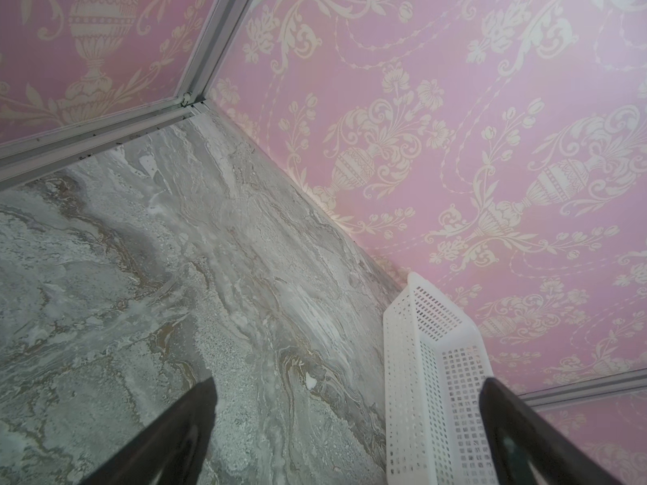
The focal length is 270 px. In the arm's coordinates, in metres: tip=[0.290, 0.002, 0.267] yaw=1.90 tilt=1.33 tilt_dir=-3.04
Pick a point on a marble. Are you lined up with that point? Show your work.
Marble: pixel (155, 270)
Spot straight below the gripper: (128, 472)
Gap right in the picture ≈ -0.056 m, ignoring height (the point only appears right of the landing spot because of the viewpoint)
Gap up in the picture ≈ 0.168 m
Picture right, in the arm's axes = (cos(yaw), sin(yaw)) = (cos(1.90), sin(1.90)) = (-0.323, 0.946)
Picture up, in the arm's axes = (-sin(yaw), cos(yaw)) = (-0.946, -0.323)
Move = gap right * picture right + gap up * picture up = -0.056 * (-0.323, 0.946) + 0.168 * (-0.946, -0.323) = (-0.141, -0.107) m
New position = tip + move = (0.290, 0.002) + (-0.141, -0.107) = (0.149, -0.105) m
Distance to move = sqrt((-0.141)^2 + (-0.107)^2) = 0.177 m
Lined up (within 0.02 m)? 0.177 >= 0.02, so no
